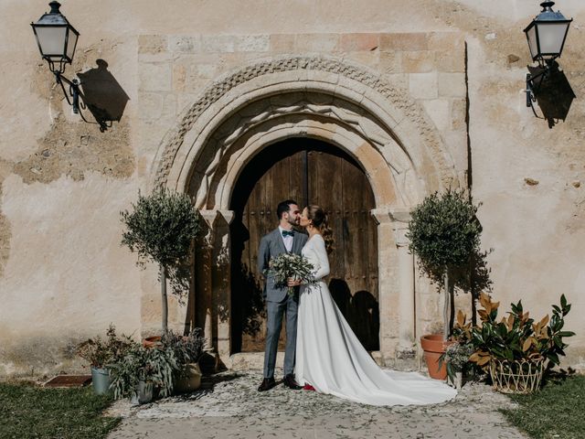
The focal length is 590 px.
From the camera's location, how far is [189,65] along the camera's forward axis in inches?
229

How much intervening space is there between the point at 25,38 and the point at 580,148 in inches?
224

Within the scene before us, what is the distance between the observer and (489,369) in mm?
5137

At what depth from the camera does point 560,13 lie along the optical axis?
219 inches

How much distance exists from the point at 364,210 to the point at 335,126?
3.08ft

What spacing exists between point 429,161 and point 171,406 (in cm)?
326

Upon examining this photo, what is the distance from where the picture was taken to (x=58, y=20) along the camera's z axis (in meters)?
5.40

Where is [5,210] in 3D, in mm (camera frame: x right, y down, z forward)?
(-2873, -87, 5875)

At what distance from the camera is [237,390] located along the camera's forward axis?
5.21 m

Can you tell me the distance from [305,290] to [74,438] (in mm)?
2200

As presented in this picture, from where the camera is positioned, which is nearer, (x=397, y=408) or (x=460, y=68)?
(x=397, y=408)

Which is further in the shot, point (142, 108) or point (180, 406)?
point (142, 108)

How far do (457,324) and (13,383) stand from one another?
4.29 meters

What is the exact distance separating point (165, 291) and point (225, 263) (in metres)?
0.76

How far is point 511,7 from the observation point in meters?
5.86

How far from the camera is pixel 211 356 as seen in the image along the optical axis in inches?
229

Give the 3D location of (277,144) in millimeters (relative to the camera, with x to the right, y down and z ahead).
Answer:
(-162, -808, 6277)

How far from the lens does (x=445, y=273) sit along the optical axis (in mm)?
5383

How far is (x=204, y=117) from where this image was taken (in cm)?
577

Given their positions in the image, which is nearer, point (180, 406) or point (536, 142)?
point (180, 406)

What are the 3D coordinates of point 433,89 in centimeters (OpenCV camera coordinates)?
(138, -128, 574)
